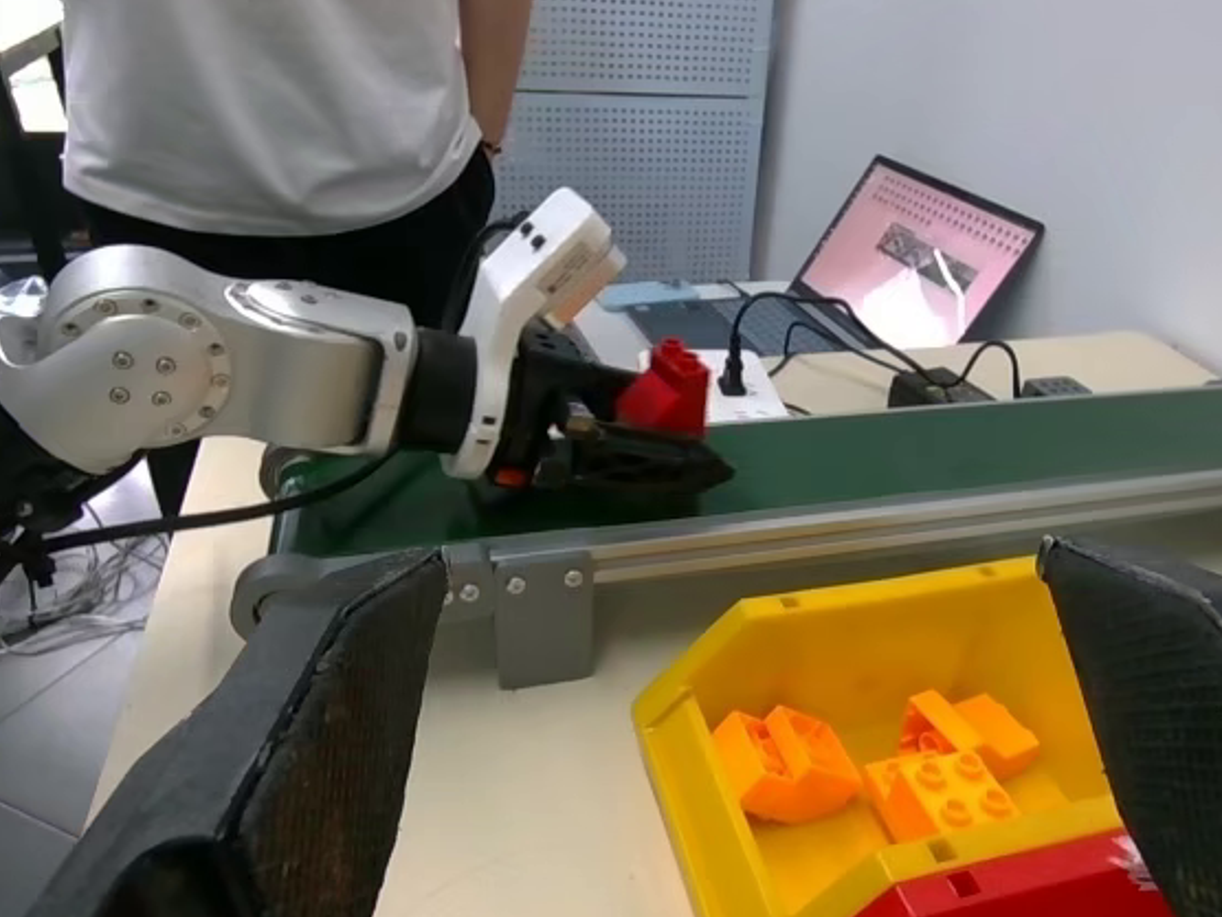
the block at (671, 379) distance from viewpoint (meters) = 0.37
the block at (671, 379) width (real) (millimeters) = 32
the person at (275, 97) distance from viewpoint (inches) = 31
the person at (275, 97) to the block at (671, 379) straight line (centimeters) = 64
